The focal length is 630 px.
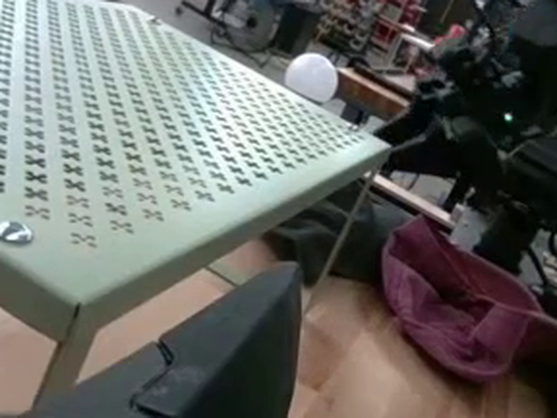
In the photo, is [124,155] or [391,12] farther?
[391,12]

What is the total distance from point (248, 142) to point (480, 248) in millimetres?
519

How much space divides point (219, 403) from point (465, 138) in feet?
1.64

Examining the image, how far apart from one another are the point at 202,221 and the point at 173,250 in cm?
2.0

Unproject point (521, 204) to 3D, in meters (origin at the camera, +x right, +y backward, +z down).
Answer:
(0.281, -0.693, -0.005)

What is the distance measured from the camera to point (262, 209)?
0.739ft

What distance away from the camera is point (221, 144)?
0.852ft

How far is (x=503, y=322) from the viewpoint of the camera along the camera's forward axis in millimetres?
517

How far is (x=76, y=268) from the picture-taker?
0.15m

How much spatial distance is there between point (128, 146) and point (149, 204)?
1.45 inches

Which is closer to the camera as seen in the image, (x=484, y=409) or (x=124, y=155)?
(x=124, y=155)

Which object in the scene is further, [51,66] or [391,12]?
[391,12]

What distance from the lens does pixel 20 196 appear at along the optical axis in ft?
0.56

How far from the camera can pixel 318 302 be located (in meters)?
0.49

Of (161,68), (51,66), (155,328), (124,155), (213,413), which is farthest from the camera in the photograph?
(155,328)

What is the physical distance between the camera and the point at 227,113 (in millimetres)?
298

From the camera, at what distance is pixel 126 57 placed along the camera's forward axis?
311 millimetres

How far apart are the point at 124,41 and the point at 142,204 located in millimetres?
166

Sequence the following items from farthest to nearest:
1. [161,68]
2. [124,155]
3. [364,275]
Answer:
[364,275] → [161,68] → [124,155]

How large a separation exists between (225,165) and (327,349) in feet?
0.76

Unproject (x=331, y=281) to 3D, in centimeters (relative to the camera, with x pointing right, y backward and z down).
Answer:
(4.6, -53.2, 6.1)

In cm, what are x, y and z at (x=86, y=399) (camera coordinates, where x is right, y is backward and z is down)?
(-1.8, -6.5, 1.9)

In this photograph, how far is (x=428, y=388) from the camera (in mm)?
443
